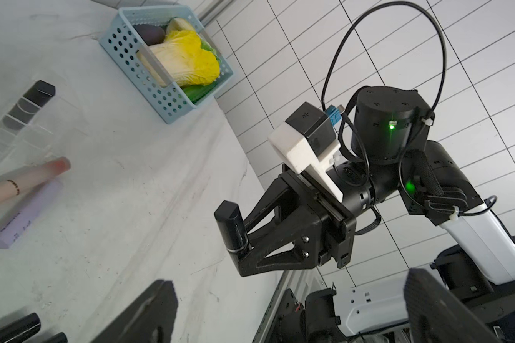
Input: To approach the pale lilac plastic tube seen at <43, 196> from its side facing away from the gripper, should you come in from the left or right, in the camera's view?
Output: Left
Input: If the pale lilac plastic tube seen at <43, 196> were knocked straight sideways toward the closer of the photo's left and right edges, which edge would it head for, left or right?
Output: Left
